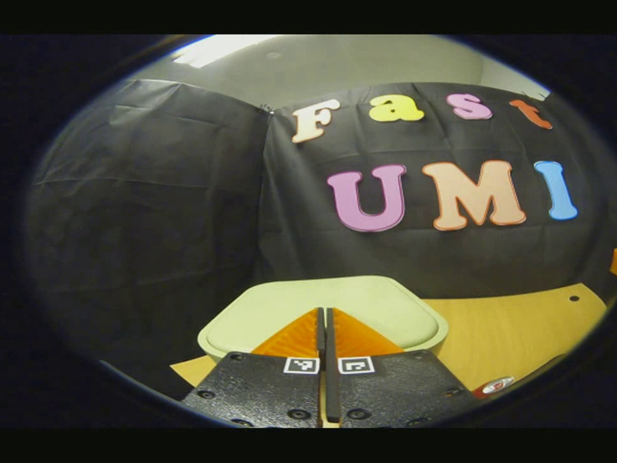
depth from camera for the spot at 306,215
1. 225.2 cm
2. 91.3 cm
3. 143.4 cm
2
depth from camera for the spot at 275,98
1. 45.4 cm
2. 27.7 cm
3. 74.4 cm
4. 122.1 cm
4
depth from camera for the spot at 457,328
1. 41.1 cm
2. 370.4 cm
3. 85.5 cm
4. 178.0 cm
1
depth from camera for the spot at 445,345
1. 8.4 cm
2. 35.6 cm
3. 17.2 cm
2
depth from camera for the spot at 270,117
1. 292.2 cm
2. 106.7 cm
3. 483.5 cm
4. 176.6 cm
2
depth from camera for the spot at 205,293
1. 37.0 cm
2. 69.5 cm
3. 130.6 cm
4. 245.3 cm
2
